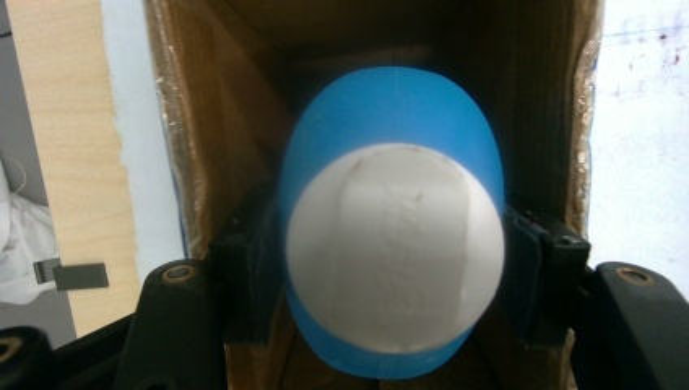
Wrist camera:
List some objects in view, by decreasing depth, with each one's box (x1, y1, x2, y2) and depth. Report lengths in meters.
- white cloth: [0, 161, 58, 304]; 0.945 m
- cardboard box: [146, 0, 601, 257]; 0.122 m

